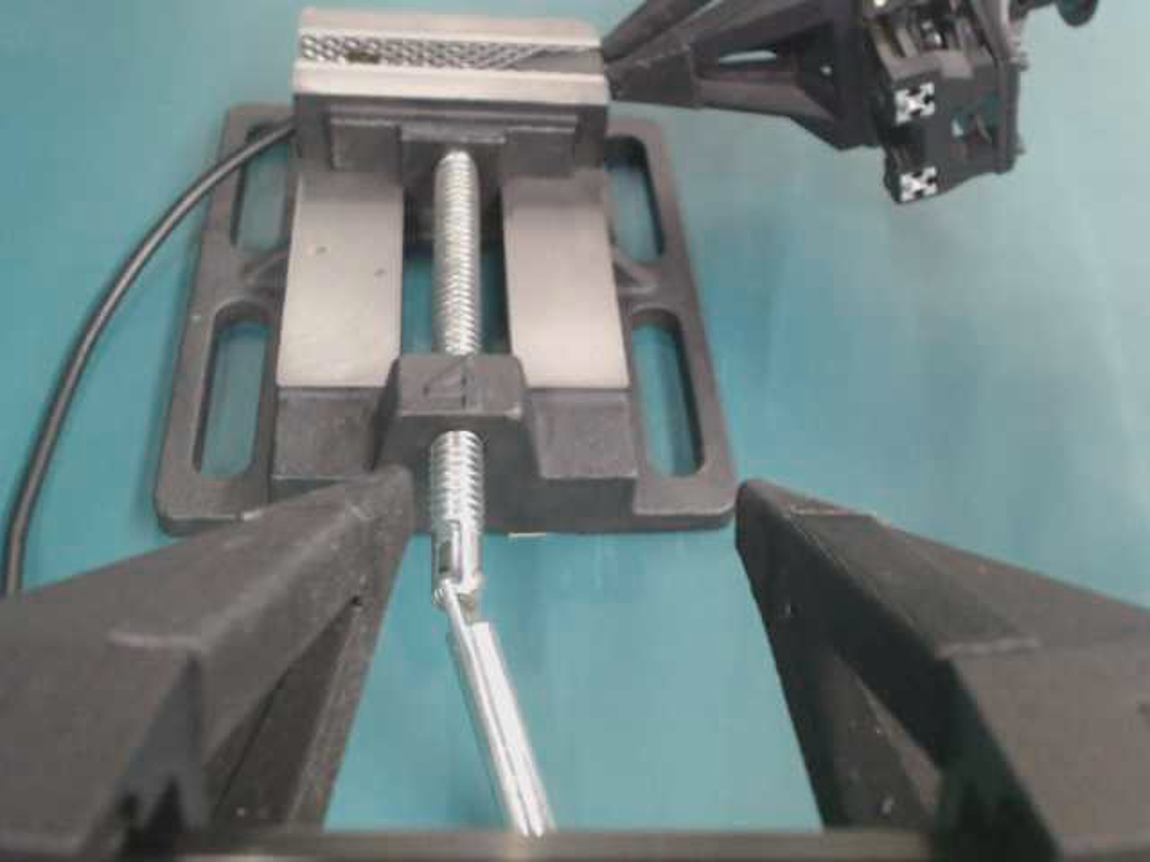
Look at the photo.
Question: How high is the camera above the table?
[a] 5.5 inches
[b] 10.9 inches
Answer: [b] 10.9 inches

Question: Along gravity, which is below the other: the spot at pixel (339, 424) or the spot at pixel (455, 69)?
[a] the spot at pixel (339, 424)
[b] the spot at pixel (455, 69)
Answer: [a] the spot at pixel (339, 424)

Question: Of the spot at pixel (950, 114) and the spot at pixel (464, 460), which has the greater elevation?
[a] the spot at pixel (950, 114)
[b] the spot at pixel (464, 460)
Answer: [a] the spot at pixel (950, 114)

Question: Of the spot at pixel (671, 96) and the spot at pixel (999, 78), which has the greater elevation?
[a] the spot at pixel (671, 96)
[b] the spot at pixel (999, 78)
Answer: [b] the spot at pixel (999, 78)

